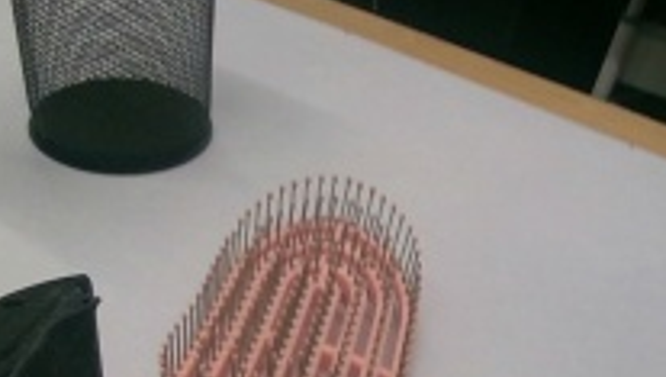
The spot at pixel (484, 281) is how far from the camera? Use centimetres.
Roughly 28cm from the viewpoint.
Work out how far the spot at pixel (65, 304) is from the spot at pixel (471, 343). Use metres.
Roughly 0.19m.
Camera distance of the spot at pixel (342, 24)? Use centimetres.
About 54cm from the camera.
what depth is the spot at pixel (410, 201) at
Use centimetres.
I'd say 33cm.
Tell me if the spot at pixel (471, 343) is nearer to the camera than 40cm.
Yes.
